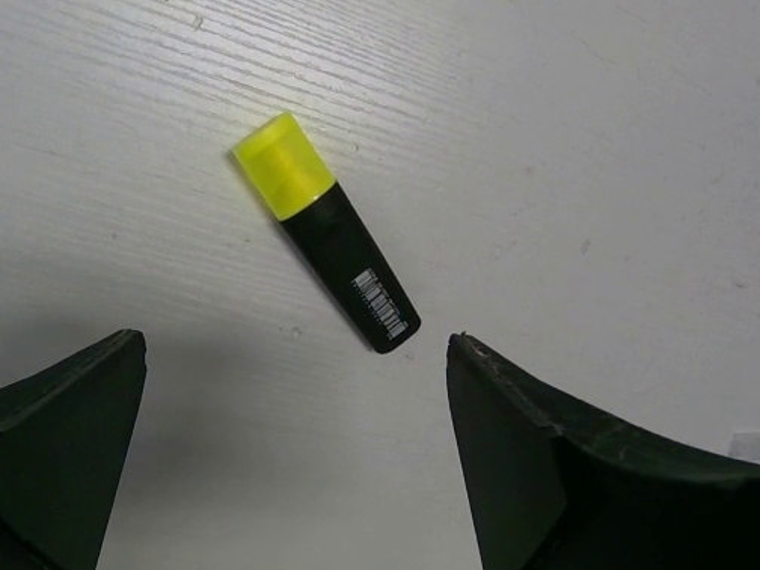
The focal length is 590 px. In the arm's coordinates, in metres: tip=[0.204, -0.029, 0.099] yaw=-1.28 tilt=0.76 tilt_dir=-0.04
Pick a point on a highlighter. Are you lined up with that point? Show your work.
Highlighter: at (290, 175)
Where the gripper would land if it went straight down: (234, 283)
Gap right in the image ~ 0.019 m
Gap up in the image ~ 0.042 m
Image right, in the arm's axes = (cos(yaw), sin(yaw)) = (cos(-1.28), sin(-1.28)) = (0.287, -0.958)
Image up, in the arm's axes = (-sin(yaw), cos(yaw)) = (0.958, 0.287)
Move = gap right * image right + gap up * image up = 0.019 * (0.287, -0.958) + 0.042 * (0.958, 0.287) = (0.046, -0.006) m
New position = tip + move = (0.204, -0.029) + (0.046, -0.006) = (0.250, -0.035) m
Length of the move = sqrt(0.046**2 + (-0.006)**2) = 0.046 m
Lined up (within 0.02 m)? 0.046 >= 0.02, so no
